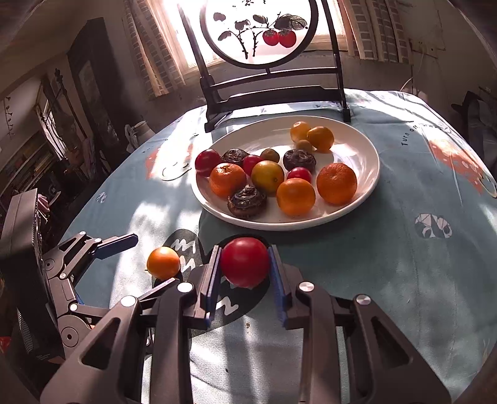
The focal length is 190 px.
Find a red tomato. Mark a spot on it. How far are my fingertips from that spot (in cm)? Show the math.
Where the fingertips would meet: at (247, 255), depth ≈ 12.9 cm
Red tomato: at (244, 262), depth ≈ 10.1 cm
Forward = object depth - fingertip depth = 10.1 - 12.9 = -2.8 cm
Right of the fingertips ≈ -0.2 cm
Down from the fingertips ≈ -0.4 cm
Total distance = √(forward² + right² + down²) = √((-2.8)² + (-0.2)² + (-0.4)²) = 2.8 cm
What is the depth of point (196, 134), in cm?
47.3
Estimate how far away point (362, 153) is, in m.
0.225
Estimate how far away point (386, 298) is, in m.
0.111
